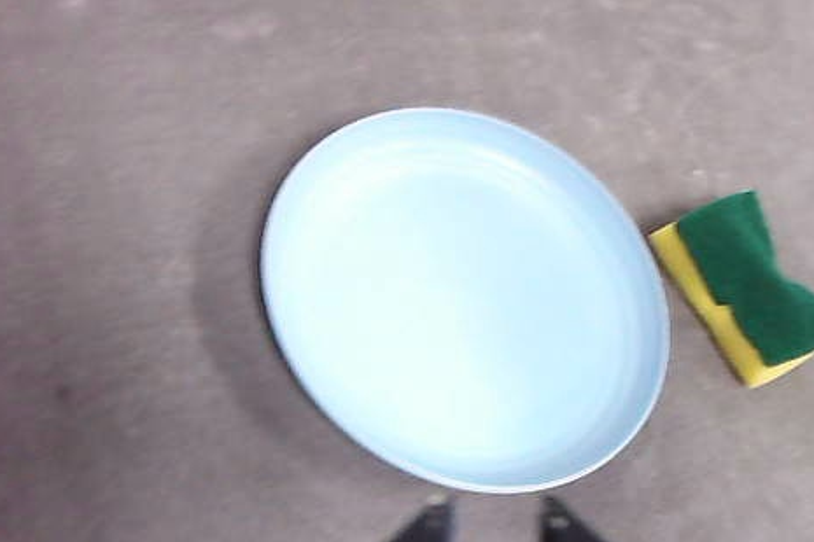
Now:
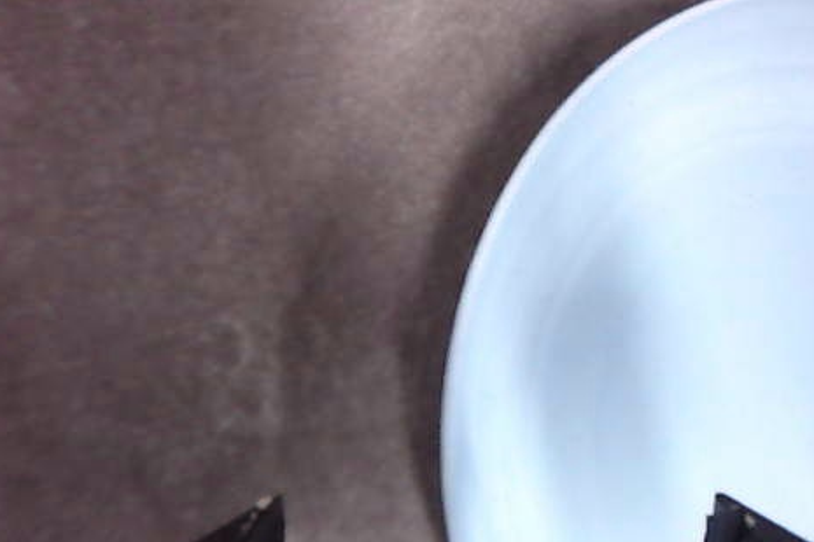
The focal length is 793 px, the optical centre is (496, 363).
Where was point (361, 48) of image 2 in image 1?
[225, 147]
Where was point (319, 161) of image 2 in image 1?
[207, 189]
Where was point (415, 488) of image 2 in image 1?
[258, 322]
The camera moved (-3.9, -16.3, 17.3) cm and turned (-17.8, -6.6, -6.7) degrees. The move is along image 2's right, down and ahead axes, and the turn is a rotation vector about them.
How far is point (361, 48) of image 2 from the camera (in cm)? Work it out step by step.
In image 1: (225, 147)
Lens distortion: small
Corrected for the turn = (225, 147) rotated by (17.8, 6.6, 6.7) degrees = (336, -170)
Disparity in y = -170 - 48 = -218 px
Pixels from centre = -170 - 363 = -533 px
Depth = (focal length * move down - pixels from centre * move ahead) / disparity = (793 * (-16.3) - (-533) * 17.3) / (-218) = (-12925.9 - (-9220.9)) / (-218) = -3705 / (-218) = 17.0 cm
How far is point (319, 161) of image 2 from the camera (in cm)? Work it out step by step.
In image 1: (207, 189)
Lens distortion: small
Corrected for the turn = (207, 189) rotated by (17.8, 6.6, 6.7) degrees = (316, -118)
Disparity in y = -118 - 161 = -279 px
Pixels from centre = -118 - 363 = -481 px
Depth = (focal length * move down - pixels from centre * move ahead) / disparity = (793 * (-16.3) - (-481) * 17.3) / (-279) = (-12925.9 - (-8321.3)) / (-279) = -4604.6 / (-279) = 16.5 cm
